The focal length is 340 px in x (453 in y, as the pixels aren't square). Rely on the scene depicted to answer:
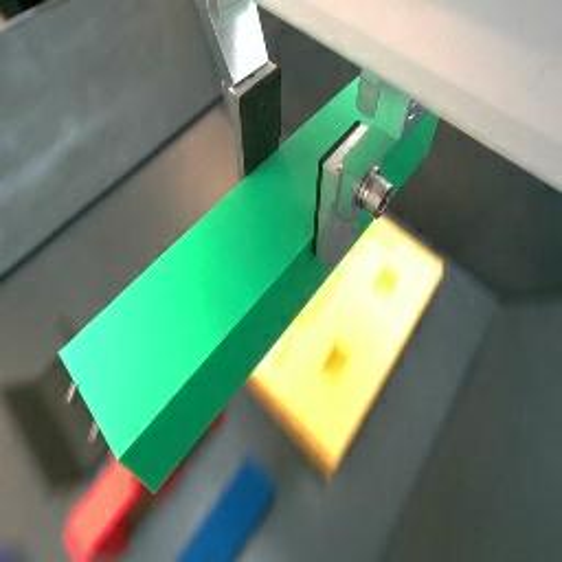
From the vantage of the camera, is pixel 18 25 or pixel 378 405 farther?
pixel 18 25

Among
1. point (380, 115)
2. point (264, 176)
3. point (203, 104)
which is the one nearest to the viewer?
point (380, 115)

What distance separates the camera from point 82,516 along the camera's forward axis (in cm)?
29.8

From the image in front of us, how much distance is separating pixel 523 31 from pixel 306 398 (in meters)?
0.32

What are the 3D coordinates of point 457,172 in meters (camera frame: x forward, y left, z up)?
(0.418, -0.225, 0.100)

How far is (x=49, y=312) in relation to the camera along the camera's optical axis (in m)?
0.46

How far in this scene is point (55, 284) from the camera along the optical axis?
0.48 metres

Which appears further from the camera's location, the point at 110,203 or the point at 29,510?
the point at 110,203

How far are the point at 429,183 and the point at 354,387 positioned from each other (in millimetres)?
236

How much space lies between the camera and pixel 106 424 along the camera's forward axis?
100 millimetres

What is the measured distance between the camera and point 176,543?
347 mm

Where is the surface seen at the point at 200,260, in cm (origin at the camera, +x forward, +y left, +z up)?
(12.9, 2.8, 0.6)

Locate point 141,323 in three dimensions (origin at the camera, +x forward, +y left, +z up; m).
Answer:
(0.116, 0.045, -0.011)

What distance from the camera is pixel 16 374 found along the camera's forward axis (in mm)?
422

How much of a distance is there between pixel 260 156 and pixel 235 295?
0.06 meters

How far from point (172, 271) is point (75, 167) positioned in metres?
0.49

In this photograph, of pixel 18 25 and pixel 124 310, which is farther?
pixel 18 25

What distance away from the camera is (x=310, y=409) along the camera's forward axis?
34.9 centimetres

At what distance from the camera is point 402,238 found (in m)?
0.44

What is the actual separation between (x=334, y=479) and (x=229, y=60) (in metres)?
0.34

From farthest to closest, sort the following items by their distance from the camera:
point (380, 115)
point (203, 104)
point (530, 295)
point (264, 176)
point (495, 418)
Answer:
point (203, 104), point (530, 295), point (495, 418), point (264, 176), point (380, 115)

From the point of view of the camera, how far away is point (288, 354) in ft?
1.23

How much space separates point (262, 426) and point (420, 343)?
0.709ft
